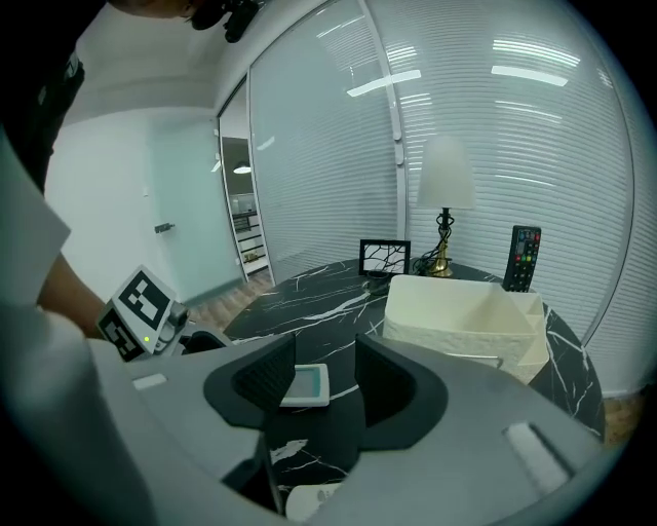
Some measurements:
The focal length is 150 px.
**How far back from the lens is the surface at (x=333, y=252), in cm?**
86.8 cm.

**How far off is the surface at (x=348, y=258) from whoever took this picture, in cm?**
81.7 cm.

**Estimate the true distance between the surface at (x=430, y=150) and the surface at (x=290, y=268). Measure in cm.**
110.1 cm.

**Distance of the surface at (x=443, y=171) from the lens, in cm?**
27.2 cm.

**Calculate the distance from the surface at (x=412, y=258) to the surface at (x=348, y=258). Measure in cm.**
32.9 cm.

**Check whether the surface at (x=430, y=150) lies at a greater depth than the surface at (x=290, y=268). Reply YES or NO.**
NO.

